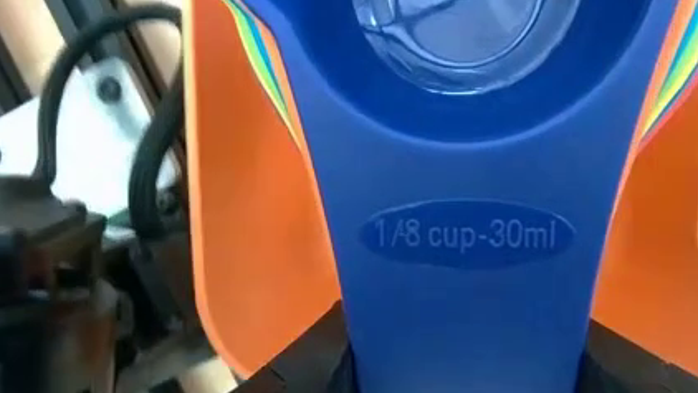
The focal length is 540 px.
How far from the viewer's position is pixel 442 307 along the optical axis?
0.07m

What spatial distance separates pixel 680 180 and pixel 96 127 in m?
0.21

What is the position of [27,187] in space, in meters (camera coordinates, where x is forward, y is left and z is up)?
(0.123, 0.070, 0.002)

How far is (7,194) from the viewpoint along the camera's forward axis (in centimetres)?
11.0

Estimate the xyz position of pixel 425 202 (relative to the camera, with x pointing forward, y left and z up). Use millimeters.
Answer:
(66, -10, -1)

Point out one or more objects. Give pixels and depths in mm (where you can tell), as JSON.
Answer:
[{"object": "basket", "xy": [235, 245]}, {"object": "blue cup", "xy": [470, 228], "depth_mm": 66}]

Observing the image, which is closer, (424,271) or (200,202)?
(424,271)

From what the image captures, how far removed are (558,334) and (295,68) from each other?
49 mm

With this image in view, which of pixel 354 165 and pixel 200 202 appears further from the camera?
pixel 200 202

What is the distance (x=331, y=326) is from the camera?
0.288ft

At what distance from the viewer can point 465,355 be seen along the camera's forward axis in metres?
0.08

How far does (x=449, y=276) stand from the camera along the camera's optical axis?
2.76 inches

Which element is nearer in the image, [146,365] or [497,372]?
[497,372]

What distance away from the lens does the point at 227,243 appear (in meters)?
0.16

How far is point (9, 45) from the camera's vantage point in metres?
0.23

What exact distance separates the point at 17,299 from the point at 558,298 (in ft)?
0.27

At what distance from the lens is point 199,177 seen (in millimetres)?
144

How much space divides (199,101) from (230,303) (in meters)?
0.06
